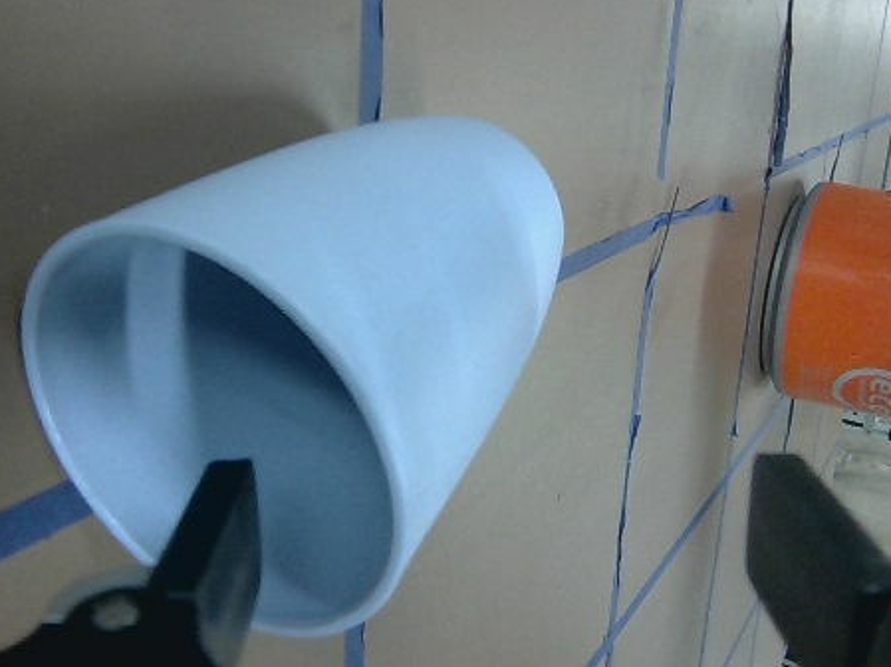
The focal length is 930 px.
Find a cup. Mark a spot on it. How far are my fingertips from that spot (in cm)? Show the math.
Where the fingertips would meet: pixel (506, 477), depth: about 15.9 cm
Cup: pixel (318, 310), depth: about 13.5 cm
Ahead = object depth - fingertip depth = 13.5 - 15.9 = -2.4 cm
Right of the fingertips: about -2.9 cm
Down from the fingertips: about -3.0 cm
Distance = sqrt(ahead^2 + right^2 + down^2) = sqrt((-2.4)^2 + (-2.9)^2 + (-3.0)^2) = 4.8 cm
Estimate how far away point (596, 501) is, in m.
0.461
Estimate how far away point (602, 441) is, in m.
0.452
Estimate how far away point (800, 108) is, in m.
0.700
